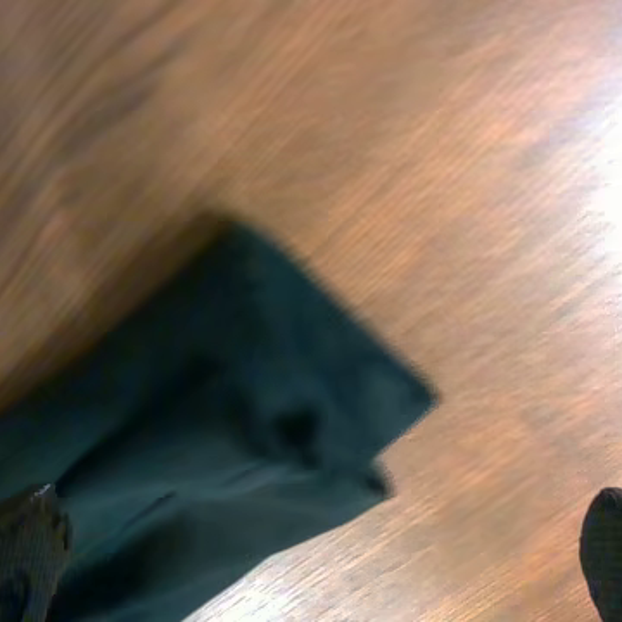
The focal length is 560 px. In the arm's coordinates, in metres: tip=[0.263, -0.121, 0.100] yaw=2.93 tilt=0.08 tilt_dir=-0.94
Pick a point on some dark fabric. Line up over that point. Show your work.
Dark fabric: pixel (208, 434)
Spot straight below the gripper: (344, 295)
Error right in the picture: about -0.051 m
Error up in the picture: about -0.056 m
Picture right, in the arm's axes = (cos(yaw), sin(yaw)) = (cos(2.93), sin(2.93)) = (-0.978, 0.210)
Picture up, in the arm's axes = (-sin(yaw), cos(yaw)) = (-0.210, -0.978)
Move = error right * picture right + error up * picture up = -0.051 * (-0.978, 0.210) + (-0.056) * (-0.210, -0.978) = (0.062, 0.044) m
Goal = tip + move = (0.263, -0.121) + (0.062, 0.044) = (0.325, -0.077) m
Length of the move = sqrt(0.062^2 + 0.044^2) = 0.076 m
Lined up before moving (within 0.02 m)? 0.076 >= 0.02, so no
